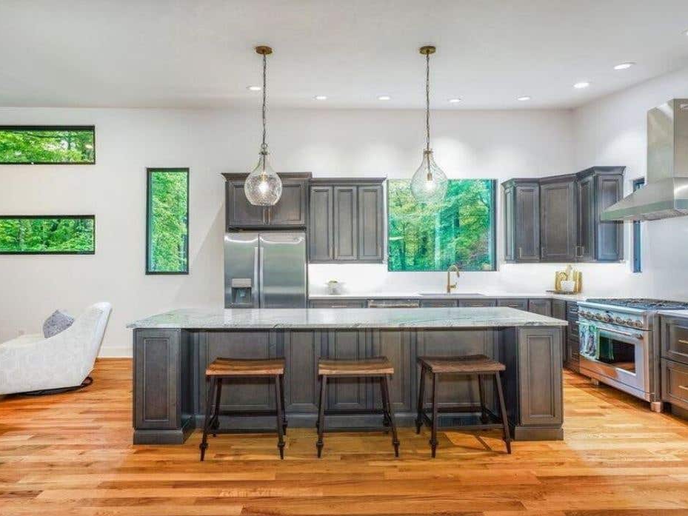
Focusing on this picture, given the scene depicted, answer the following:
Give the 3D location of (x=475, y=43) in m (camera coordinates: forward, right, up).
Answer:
(3.90, 1.15, 1.89)

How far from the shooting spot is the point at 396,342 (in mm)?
3342

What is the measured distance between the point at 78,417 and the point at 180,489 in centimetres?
171

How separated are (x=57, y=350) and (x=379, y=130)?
14.5 feet

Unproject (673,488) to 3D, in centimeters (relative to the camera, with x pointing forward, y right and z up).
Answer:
(248, 185, -129)

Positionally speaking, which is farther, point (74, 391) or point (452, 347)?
point (74, 391)

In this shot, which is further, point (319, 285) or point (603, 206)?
point (319, 285)

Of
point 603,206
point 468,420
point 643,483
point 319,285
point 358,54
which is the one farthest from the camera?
point 319,285

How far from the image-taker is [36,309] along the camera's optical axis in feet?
19.0

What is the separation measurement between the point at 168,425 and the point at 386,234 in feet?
12.2

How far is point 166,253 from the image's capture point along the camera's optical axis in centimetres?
586

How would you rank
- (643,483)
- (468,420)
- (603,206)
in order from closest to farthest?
(643,483)
(468,420)
(603,206)

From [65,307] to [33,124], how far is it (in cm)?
241

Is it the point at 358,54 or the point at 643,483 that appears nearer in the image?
the point at 643,483

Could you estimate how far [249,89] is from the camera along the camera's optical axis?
16.7 feet

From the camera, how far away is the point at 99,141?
5.82 metres

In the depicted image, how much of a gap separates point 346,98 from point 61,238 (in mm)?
4106

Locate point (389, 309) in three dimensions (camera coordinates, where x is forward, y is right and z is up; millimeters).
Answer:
(3803, 395, -438)

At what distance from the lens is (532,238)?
5.53m

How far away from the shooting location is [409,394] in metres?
3.33

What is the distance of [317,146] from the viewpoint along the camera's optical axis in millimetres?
5878

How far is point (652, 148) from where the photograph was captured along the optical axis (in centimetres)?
432

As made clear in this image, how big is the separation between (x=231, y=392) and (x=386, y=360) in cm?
119
